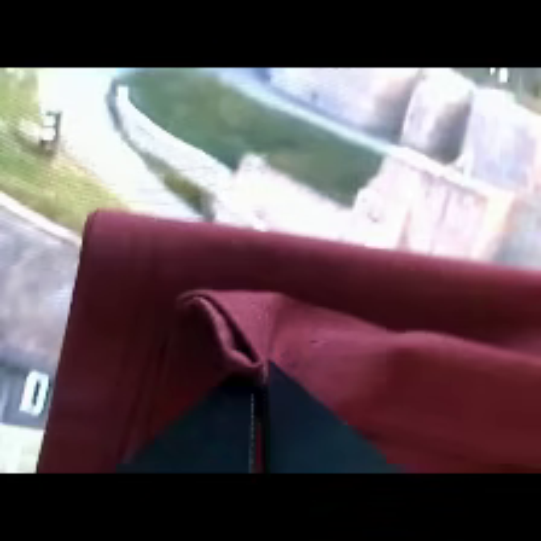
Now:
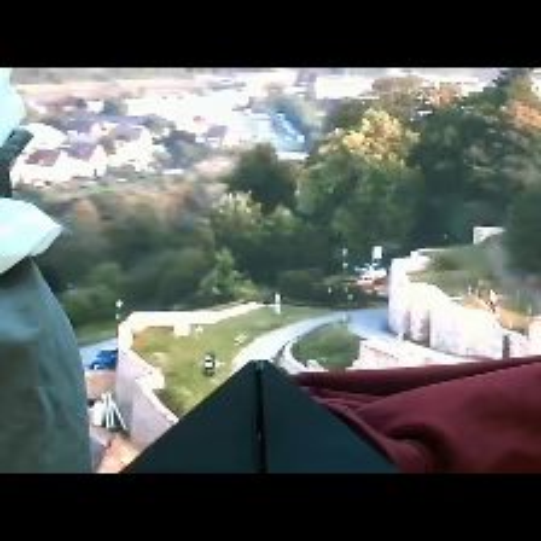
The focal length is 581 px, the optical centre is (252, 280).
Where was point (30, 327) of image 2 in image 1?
out of view
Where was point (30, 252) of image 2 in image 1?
out of view
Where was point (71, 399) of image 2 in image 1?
out of view
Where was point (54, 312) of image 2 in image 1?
out of view
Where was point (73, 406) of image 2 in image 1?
out of view
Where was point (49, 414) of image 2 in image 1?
out of view
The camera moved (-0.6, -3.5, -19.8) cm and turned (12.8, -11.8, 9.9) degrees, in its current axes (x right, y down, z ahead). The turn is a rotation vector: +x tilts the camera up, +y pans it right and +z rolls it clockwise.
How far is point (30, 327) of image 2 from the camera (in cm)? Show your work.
In image 1: out of view, so can't triangulate
Estimated depth ≈ 34.5 cm
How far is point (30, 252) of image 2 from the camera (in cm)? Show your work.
In image 1: out of view, so can't triangulate
Estimated depth ≈ 35.5 cm
